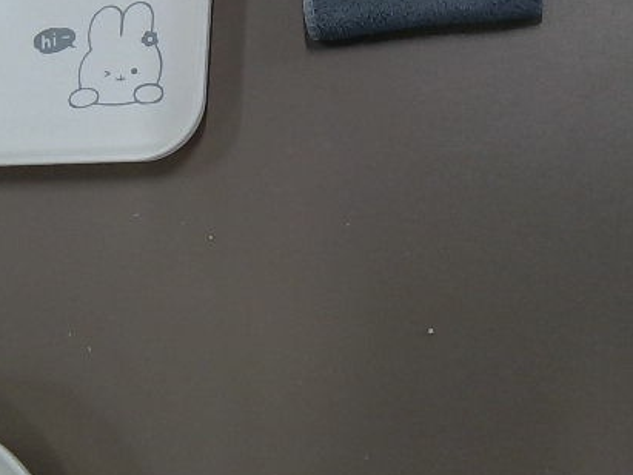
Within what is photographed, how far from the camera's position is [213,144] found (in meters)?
0.387

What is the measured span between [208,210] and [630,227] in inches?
8.24

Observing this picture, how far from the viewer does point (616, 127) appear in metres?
0.335

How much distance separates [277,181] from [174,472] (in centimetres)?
15.5

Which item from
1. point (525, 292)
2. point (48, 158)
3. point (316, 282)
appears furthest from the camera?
point (48, 158)

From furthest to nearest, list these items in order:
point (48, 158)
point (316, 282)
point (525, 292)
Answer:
1. point (48, 158)
2. point (316, 282)
3. point (525, 292)

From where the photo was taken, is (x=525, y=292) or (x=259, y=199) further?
(x=259, y=199)

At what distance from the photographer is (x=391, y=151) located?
361 mm

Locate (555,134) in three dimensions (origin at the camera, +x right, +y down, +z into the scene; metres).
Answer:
(0.115, -0.050, 0.341)

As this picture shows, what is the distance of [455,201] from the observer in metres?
0.349

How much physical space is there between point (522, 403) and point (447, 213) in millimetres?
94

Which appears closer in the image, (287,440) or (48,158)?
(287,440)

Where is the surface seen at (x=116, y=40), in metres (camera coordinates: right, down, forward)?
(-0.117, -0.115, 0.410)

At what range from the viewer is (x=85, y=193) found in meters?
0.402

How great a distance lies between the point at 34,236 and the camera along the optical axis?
40.6cm

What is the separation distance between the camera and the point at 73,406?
385 millimetres

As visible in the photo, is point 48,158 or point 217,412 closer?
point 217,412

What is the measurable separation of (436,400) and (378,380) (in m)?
0.029

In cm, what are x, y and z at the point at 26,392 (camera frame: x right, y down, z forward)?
(-15.7, 8.4, 39.3)

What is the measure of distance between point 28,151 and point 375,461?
0.848ft

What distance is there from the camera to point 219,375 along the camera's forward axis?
14.45 inches

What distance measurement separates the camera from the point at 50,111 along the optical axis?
41.4 centimetres

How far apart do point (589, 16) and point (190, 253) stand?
236 mm
